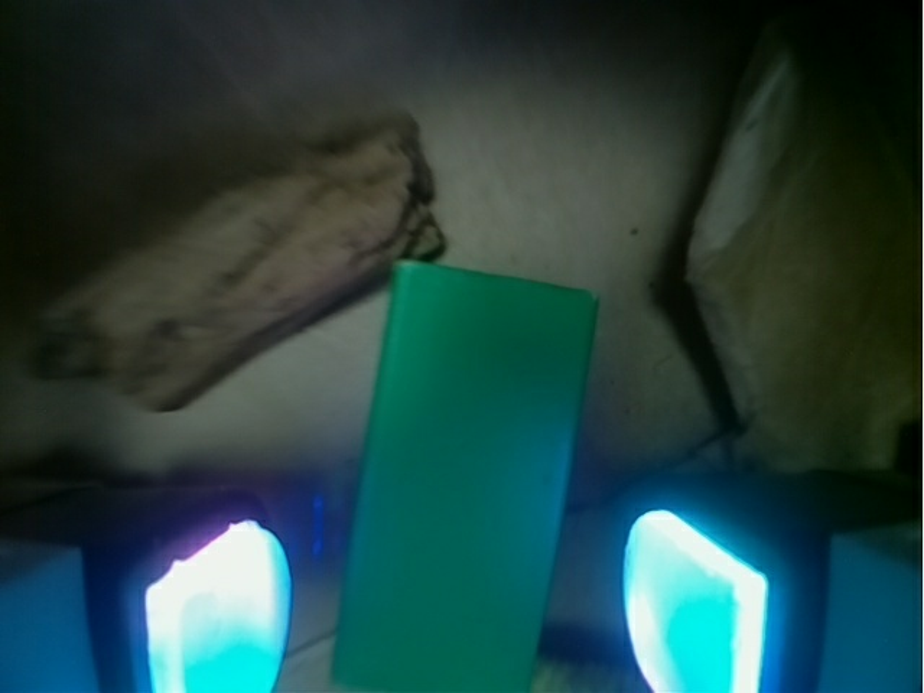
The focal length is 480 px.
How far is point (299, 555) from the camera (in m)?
0.081
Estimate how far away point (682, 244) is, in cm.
7.9
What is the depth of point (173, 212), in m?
0.070
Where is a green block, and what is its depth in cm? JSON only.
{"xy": [469, 478], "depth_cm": 6.7}
